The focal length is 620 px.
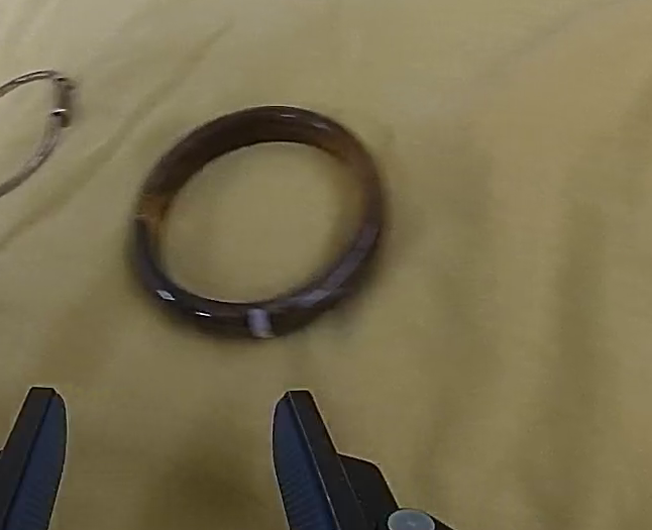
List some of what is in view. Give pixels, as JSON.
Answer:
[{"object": "brown bangle", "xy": [259, 223]}, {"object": "copper bangle", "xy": [7, 145]}]

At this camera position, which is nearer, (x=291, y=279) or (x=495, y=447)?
(x=495, y=447)

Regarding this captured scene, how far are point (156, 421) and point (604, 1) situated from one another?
0.724ft

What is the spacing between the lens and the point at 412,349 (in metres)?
0.15

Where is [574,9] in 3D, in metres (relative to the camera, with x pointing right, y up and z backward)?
(0.101, 0.094, -0.214)

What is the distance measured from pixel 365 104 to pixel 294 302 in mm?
75

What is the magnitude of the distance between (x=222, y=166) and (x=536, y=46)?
0.12 meters

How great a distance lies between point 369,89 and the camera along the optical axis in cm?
20.0

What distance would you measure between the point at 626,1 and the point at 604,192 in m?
0.10

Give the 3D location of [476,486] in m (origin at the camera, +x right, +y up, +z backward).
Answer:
(0.037, -0.050, -0.135)

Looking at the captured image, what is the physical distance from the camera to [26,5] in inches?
10.54

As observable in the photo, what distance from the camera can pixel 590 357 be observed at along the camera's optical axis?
0.15m

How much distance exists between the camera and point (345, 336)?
0.16m

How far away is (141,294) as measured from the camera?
0.17m

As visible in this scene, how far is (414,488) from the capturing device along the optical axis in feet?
0.45

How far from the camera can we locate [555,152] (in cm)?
18.0

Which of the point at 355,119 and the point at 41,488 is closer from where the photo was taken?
the point at 41,488

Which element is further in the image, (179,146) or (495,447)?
(179,146)
